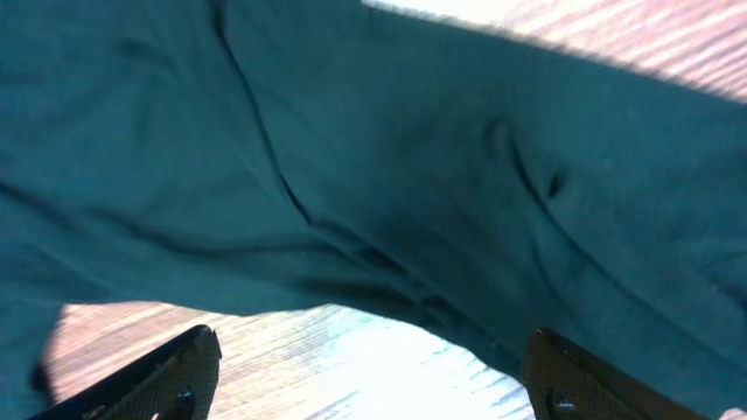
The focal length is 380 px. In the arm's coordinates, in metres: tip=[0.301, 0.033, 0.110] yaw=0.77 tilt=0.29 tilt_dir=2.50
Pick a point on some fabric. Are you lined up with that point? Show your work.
Fabric: at (276, 155)
Spot straight below the gripper: (380, 244)
Error right in the image ≈ -0.056 m
Error up in the image ≈ 0.047 m
Image right, in the arm's axes = (cos(yaw), sin(yaw)) = (cos(0.77), sin(0.77)) = (0.718, 0.696)
Image up, in the arm's axes = (-sin(yaw), cos(yaw)) = (-0.696, 0.718)
Move = error right × image right + error up × image up = -0.056 × (0.718, 0.696) + 0.047 × (-0.696, 0.718) = (-0.073, -0.005) m
Target = tip + move = (0.301, 0.033) + (-0.073, -0.005) = (0.228, 0.028) m
Length of the move = √((-0.073)² + (-0.005)²) = 0.073 m
Lined up (within 0.02 m)? 0.073 ≥ 0.02, so no
